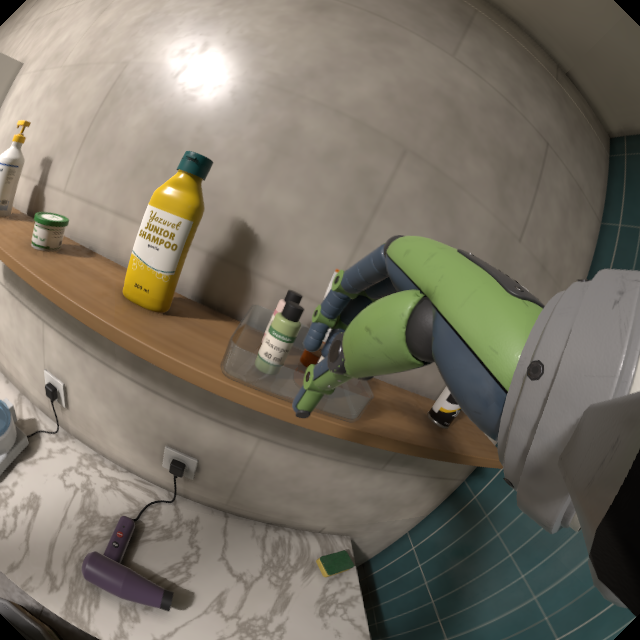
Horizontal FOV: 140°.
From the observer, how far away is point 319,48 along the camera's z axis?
11.10 inches

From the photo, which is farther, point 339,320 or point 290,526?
point 290,526

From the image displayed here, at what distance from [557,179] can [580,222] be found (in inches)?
5.80

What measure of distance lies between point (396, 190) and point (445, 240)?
12.1 cm

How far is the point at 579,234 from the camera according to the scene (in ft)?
1.372

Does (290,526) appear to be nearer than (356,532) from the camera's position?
Yes

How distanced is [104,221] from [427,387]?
70.1 cm

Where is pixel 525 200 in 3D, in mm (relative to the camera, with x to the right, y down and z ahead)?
(430, -250, 388)

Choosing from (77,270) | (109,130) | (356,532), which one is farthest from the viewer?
(356,532)

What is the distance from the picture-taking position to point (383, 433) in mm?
292

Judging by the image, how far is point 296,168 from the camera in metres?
0.353

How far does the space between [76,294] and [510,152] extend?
76.6cm

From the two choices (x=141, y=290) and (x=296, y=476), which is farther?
(x=296, y=476)

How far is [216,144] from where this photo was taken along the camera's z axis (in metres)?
0.328

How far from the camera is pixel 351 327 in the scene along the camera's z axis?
107 millimetres

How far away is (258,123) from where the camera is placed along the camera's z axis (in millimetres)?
324

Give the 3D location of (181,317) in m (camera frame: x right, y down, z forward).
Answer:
(-0.188, -0.003, 0.322)

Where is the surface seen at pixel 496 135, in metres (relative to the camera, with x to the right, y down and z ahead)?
(0.353, -0.369, 0.346)

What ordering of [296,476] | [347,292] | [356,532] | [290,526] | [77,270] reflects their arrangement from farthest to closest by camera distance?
1. [356,532]
2. [290,526]
3. [296,476]
4. [77,270]
5. [347,292]

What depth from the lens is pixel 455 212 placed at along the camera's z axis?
1.279ft

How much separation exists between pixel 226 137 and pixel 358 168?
217 millimetres

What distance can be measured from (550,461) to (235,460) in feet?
1.971

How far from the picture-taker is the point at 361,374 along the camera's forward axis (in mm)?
115
